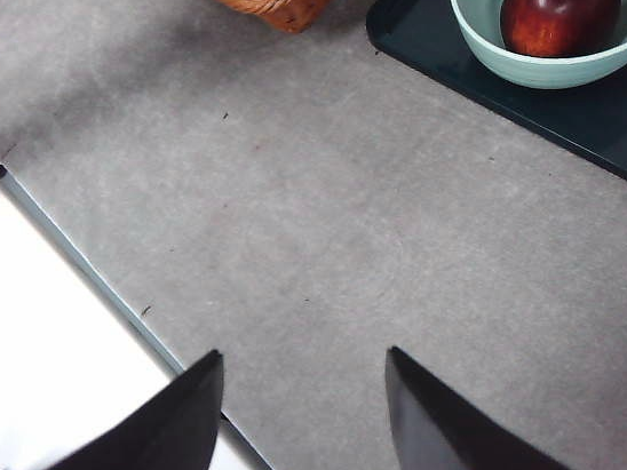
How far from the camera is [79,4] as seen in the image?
19.49 inches

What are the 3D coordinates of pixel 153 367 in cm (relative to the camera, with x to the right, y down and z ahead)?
(-10.4, 8.7, 33.5)

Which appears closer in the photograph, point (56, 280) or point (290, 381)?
point (290, 381)

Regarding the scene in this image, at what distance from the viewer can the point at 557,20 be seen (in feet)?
0.927

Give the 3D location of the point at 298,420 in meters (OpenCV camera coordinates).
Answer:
(-0.009, 0.108, 0.298)

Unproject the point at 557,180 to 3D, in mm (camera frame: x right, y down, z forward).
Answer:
(142, -32, 306)

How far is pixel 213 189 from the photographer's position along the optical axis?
0.374m

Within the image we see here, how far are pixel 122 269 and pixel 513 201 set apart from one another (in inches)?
10.51

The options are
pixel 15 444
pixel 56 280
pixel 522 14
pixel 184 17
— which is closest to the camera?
pixel 522 14

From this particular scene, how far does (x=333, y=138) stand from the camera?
0.359 metres

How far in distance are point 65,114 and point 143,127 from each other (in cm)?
8.6

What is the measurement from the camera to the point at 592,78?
28.0 cm

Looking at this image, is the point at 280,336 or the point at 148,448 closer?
the point at 148,448

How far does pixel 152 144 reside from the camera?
406mm

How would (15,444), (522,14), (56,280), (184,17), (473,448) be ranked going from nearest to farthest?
1. (473,448)
2. (522,14)
3. (15,444)
4. (56,280)
5. (184,17)

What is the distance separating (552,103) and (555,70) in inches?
2.10

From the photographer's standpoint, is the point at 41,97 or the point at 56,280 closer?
the point at 56,280

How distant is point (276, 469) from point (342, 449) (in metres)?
0.040

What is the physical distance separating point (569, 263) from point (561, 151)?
7.0 cm

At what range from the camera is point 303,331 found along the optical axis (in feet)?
1.036

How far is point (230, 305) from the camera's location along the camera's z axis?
0.336 metres

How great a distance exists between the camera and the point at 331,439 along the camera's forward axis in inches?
11.39

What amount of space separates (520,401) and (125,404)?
23.7cm
